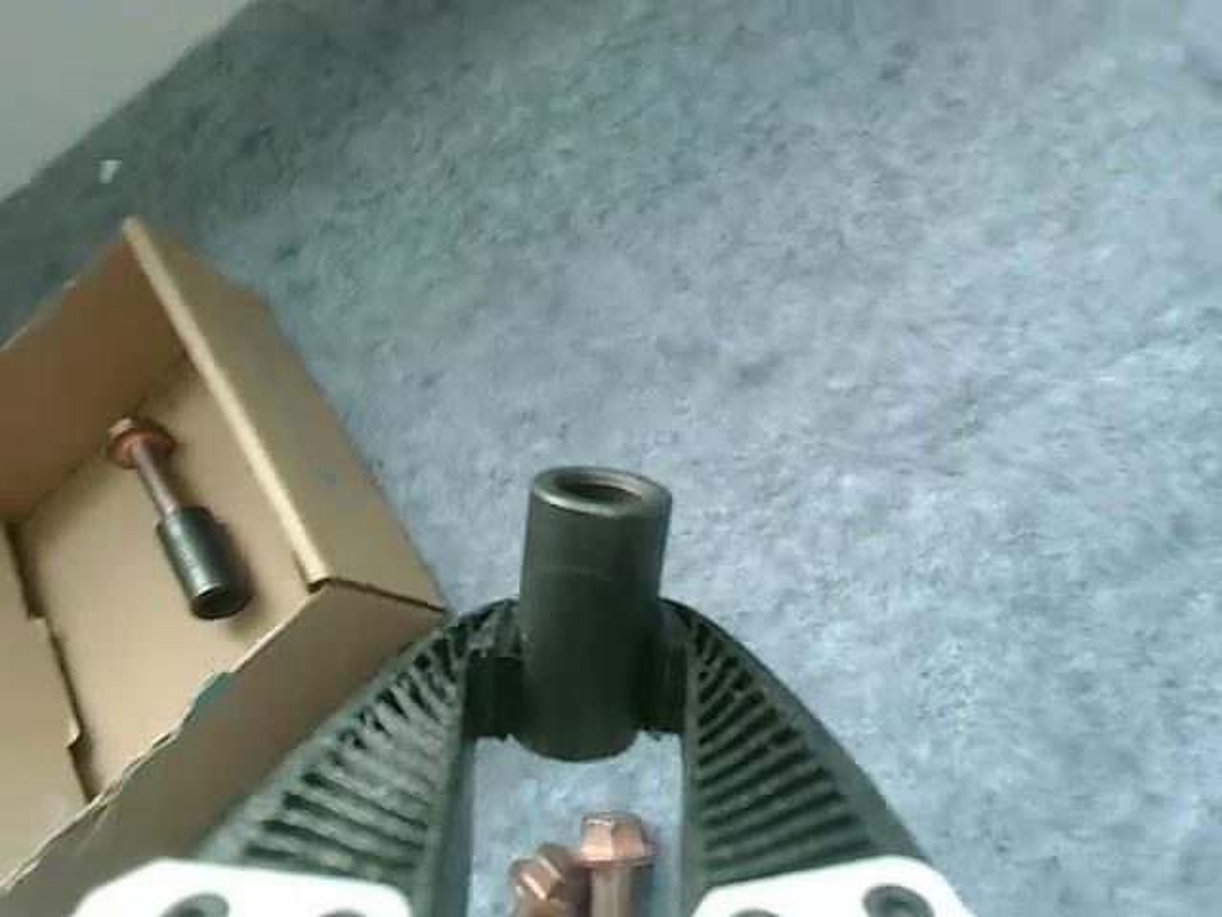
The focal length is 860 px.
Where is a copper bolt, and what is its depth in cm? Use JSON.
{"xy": [613, 849], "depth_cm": 18.7}
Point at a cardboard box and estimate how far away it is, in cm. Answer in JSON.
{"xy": [146, 715], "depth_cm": 26.8}
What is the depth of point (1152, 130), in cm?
20.0
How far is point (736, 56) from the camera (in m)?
0.254
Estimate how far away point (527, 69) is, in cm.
28.7
